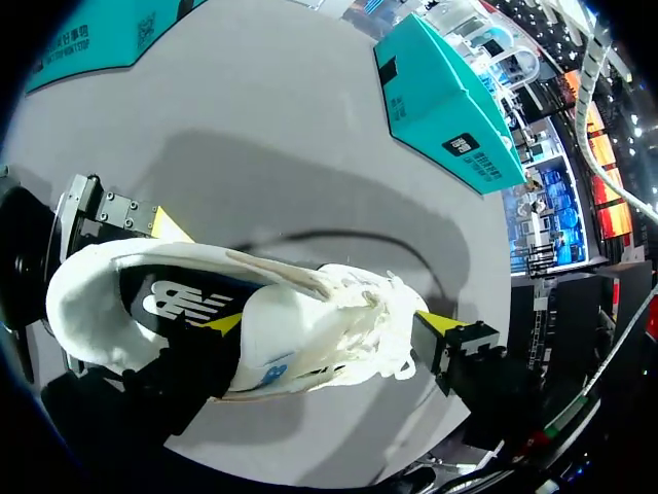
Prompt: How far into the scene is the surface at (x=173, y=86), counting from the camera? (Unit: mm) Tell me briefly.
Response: Estimated at 150 mm.

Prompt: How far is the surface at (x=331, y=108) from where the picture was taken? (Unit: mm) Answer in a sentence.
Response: Its depth is about 255 mm.

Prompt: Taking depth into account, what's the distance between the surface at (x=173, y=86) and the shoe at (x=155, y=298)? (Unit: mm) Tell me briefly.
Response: ~223 mm

